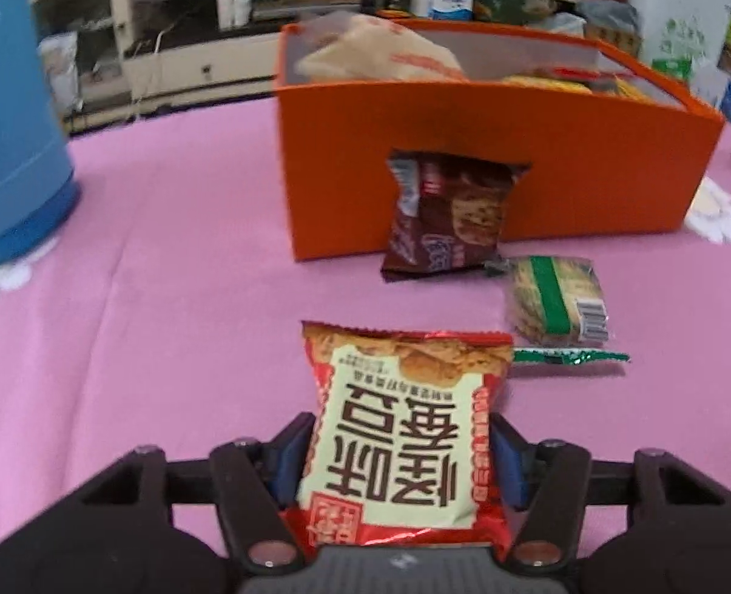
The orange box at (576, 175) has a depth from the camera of 9.3 in.
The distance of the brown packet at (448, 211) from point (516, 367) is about 3.2 in.
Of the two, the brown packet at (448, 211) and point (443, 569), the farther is the brown packet at (448, 211).
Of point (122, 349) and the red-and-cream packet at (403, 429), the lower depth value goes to the red-and-cream packet at (403, 429).
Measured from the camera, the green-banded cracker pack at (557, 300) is 8.2 in away.
